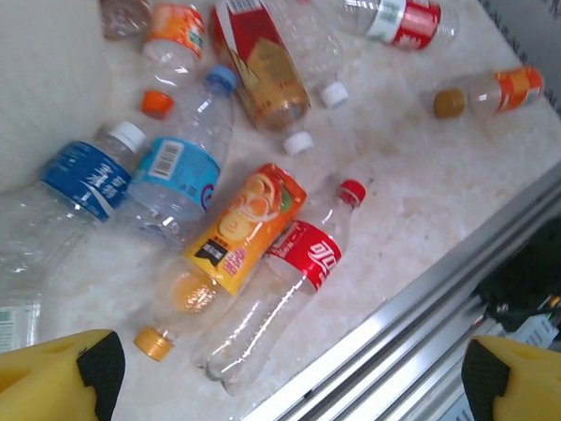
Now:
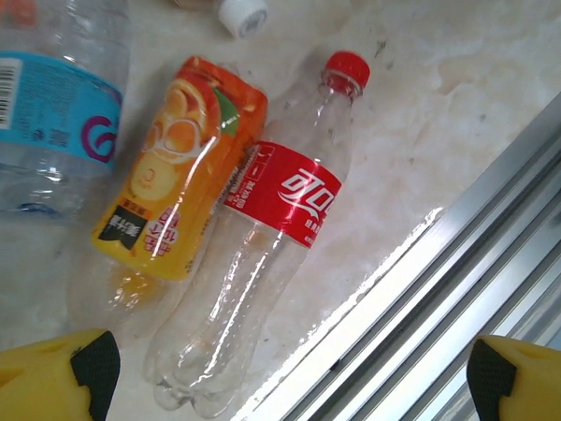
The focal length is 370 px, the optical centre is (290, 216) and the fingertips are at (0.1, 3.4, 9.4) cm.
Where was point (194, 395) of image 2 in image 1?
[223, 378]
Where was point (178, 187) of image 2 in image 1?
[248, 236]
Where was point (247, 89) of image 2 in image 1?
[298, 188]
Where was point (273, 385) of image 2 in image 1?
[266, 395]
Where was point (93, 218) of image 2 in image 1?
[187, 243]
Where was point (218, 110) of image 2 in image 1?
[280, 197]
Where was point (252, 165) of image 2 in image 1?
[292, 233]
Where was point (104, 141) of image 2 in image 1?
[208, 199]
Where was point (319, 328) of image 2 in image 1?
[304, 358]
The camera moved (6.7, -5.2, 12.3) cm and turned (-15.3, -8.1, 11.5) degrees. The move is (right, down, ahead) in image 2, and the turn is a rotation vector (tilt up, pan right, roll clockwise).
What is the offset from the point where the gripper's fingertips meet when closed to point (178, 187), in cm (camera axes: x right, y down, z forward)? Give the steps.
In image 1: (248, 236)
Lens distortion: small
Corrected for the turn = (248, 236) rotated by (15.3, 8.1, -11.5) degrees = (295, 140)
Parallax in x = 295 - 178 = 117 px
Pixels from centre = 295 - 290 = 5 px
Depth = (focal length * move right - pixels from centre * move ahead) / parallax = (370 * 6.7 - 5 * 12.3) / 117 = (2479 - 61.5) / 117 = 2417.5 / 117 = 20.7 cm
Right of the camera = (x - centre x) * depth / focal length = (178 - 290) * 20.7 / 370 = -6.3 cm
Down from the camera = (y - centre y) * depth / focal length = (187 - 216) * 20.7 / 370 = -1.6 cm
Offset = (right, down, depth) - fingertips = (-6.3, -1.6, 20.7) - (0.1, 3.4, 9.4) = (-6.4, -5.0, 11.3) cm
Would the fingertips close on that exact spot? no
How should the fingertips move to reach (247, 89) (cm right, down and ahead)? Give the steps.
In image 1: (298, 188)
Lens distortion: small
Corrected for the turn = (298, 188) rotated by (15.3, 8.1, -11.5) degrees = (336, 77)
Parallax in x = 336 - 247 = 89 px
Pixels from centre = 336 - 290 = 46 px
Depth = (focal length * move right - pixels from centre * move ahead) / parallax = (370 * 6.7 - 46 * 12.3) / 89 = (2479 - 565.8) / 89 = 1913.2 / 89 = 21.5 cm
Right of the camera = (x - centre x) * depth / focal length = (247 - 290) * 21.5 / 370 = -2.5 cm
Down from the camera = (y - centre y) * depth / focal length = (89 - 216) * 21.5 / 370 = -7.4 cm
Offset = (right, down, depth) - fingertips = (-2.5, -7.4, 21.5) - (0.1, 3.4, 9.4) = (-2.6, -10.8, 12.1) cm
Would the fingertips close on that exact spot? no
